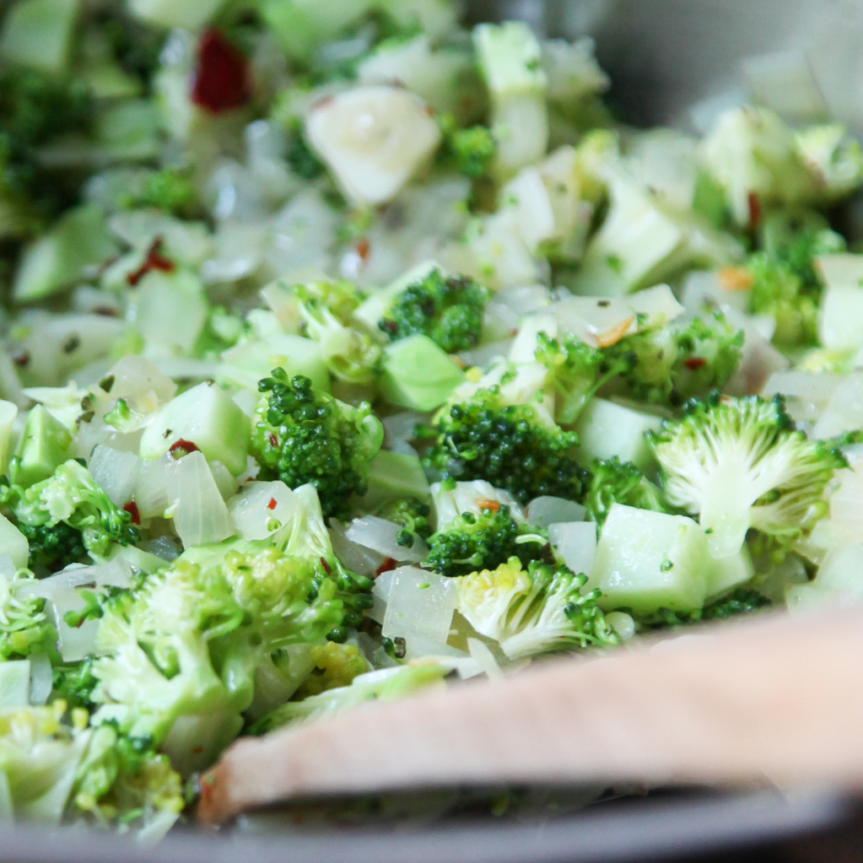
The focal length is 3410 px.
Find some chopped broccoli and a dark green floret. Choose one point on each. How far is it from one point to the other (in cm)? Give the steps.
Chopped broccoli: pixel (219, 632), depth ≈ 45.7 cm
Dark green floret: pixel (504, 450), depth ≈ 49.4 cm
Offset in the image plane ≈ 4.8 cm
Depth offset = 49.4 − 45.7 = 3.7 cm
Straight-line distance = √(offset in the image plane² + depth offset²) = √(4.8² + 3.7²) = 6.1 cm
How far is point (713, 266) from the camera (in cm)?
55.0
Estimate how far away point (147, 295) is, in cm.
54.4
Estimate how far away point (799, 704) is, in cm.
33.5
